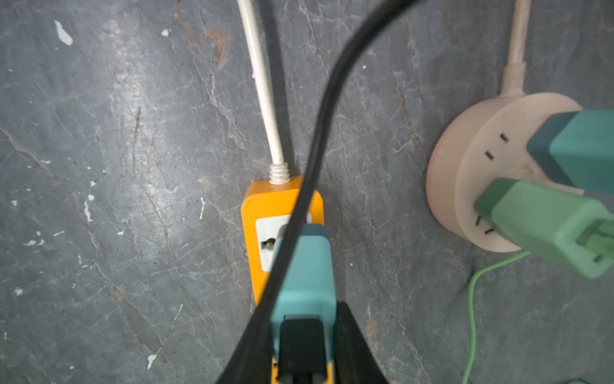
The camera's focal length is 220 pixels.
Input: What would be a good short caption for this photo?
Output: Colourful plugs and power strips on a worn grey surface.
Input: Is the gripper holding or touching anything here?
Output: Its dark fingers appear to be around the teal plug-like block over the orange power strip.
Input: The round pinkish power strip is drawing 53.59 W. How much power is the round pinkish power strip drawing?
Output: 53.59 W
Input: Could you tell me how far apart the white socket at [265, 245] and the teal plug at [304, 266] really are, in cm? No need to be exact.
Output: roughly 5 cm
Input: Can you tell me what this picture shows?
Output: Seen from above, an orange power strip and a round pinkish one sit on a scuffed grey surface with teal and green plugs on them, while a black cable crosses the foreground.
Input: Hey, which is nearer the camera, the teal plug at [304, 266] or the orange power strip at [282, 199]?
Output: the teal plug
